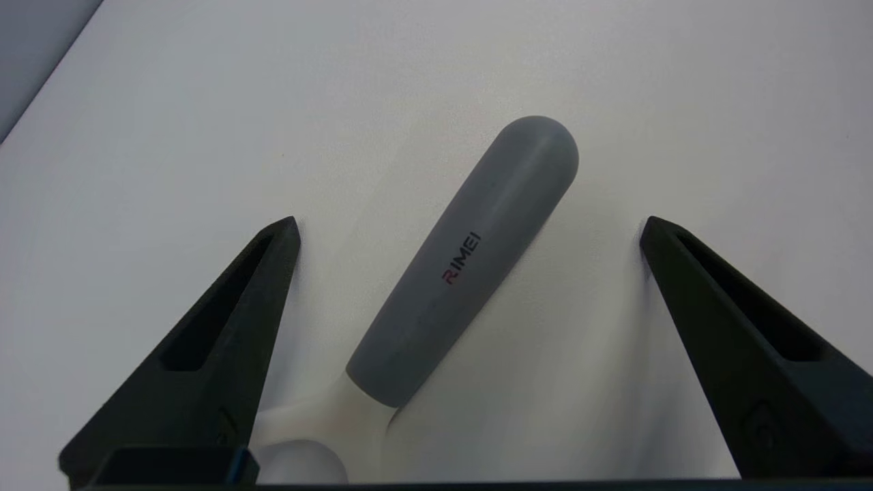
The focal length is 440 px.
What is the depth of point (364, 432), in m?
0.124
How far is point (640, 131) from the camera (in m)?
0.140
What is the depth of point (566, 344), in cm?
13.1
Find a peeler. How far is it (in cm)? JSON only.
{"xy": [471, 259], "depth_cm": 11.2}
